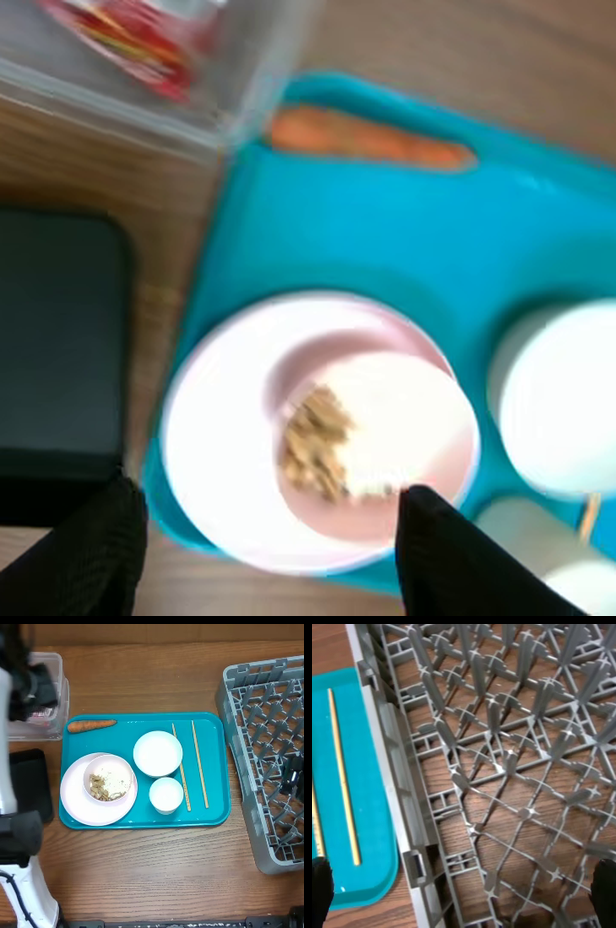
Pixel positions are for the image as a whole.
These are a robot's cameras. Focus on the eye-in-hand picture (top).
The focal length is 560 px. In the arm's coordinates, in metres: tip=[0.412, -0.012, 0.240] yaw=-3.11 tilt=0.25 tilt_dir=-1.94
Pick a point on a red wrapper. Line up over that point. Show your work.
Red wrapper: at (128, 31)
Where the gripper would land: (232, 274)
Offset right in the image ~ -0.051 m
Offset up in the image ~ 0.127 m
Image right, in the arm's axes = (cos(yaw), sin(yaw)) = (cos(-3.11), sin(-3.11)) = (-1.000, -0.032)
Image up, in the arm's axes = (-sin(yaw), cos(yaw)) = (0.032, -1.000)
Move = offset right * image right + offset up * image up = -0.051 * (-1.000, -0.032) + 0.127 * (0.032, -1.000) = (0.055, -0.125) m
Target = tip + move = (0.412, -0.012) + (0.055, -0.125) = (0.467, -0.137) m
Distance to move = sqrt(0.055**2 + (-0.125)**2) = 0.137 m
Already lined up (within 0.02 m)? 0.137 >= 0.02, so no
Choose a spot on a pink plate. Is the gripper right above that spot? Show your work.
Pink plate: at (230, 471)
Where the gripper would land: (232, 274)
Offset right in the image ~ -0.003 m
Offset up in the image ~ -0.125 m
Image right, in the arm's axes = (cos(yaw), sin(yaw)) = (cos(-3.11), sin(-3.11)) = (-1.000, -0.032)
Image up, in the arm's axes = (-sin(yaw), cos(yaw)) = (0.032, -1.000)
Move = offset right * image right + offset up * image up = -0.003 * (-1.000, -0.032) + (-0.125) * (0.032, -1.000) = (-0.001, 0.125) m
Target = tip + move = (0.412, -0.012) + (-0.001, 0.125) = (0.411, 0.113) m
Distance to move = sqrt((-0.001)**2 + 0.125**2) = 0.125 m
Lined up (within 0.02 m)? 0.125 >= 0.02, so no
